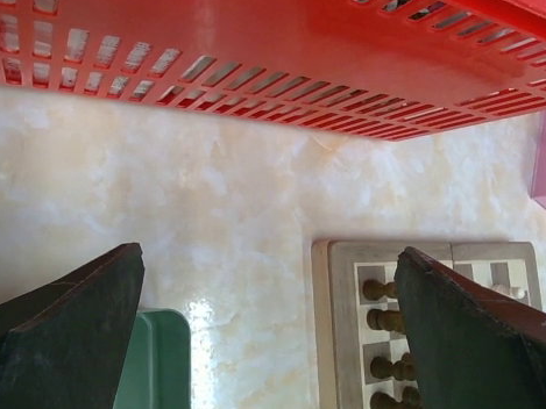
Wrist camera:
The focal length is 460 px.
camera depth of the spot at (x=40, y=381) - 8.5 cm.
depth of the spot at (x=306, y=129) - 39.7 cm.
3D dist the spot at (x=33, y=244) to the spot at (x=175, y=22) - 16.6 cm.
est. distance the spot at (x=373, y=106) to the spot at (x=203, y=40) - 15.4 cm.
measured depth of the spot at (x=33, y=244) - 27.2 cm.
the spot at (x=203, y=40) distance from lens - 21.1 cm.
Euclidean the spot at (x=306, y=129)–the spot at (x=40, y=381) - 33.5 cm.
